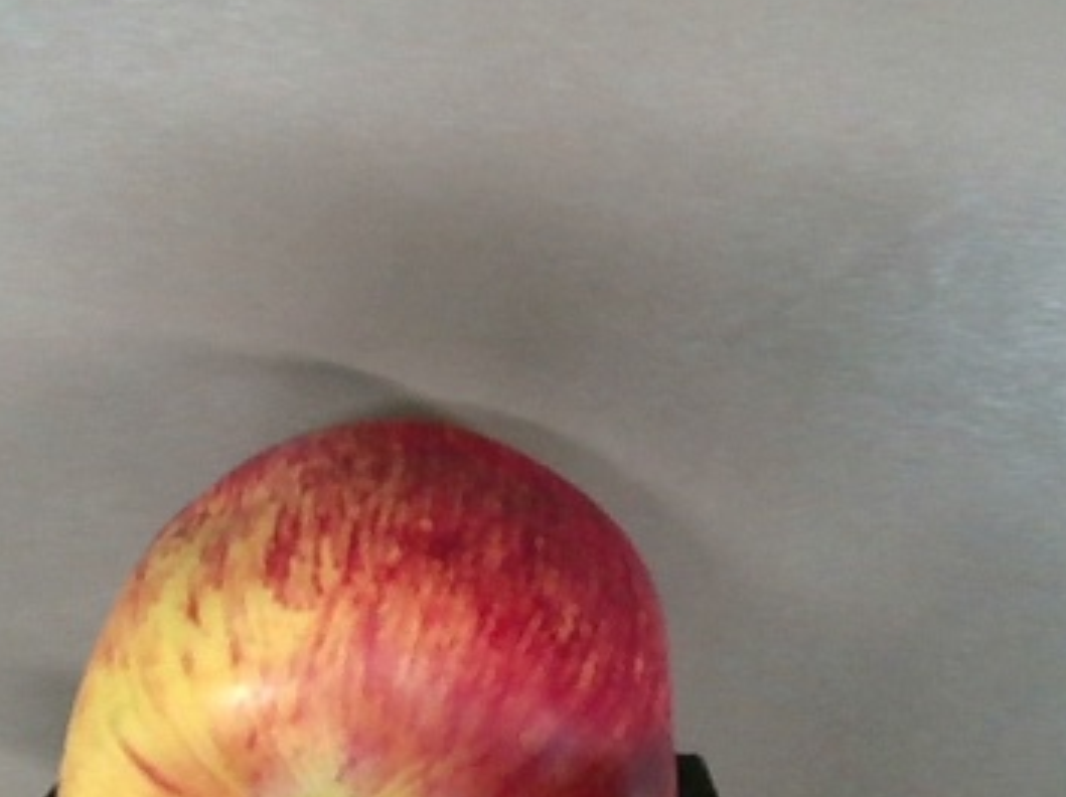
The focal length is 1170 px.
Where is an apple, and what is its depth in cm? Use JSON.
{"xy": [369, 777], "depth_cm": 11.1}
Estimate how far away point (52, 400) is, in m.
0.17
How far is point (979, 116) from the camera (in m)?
0.16
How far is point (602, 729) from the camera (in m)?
0.12
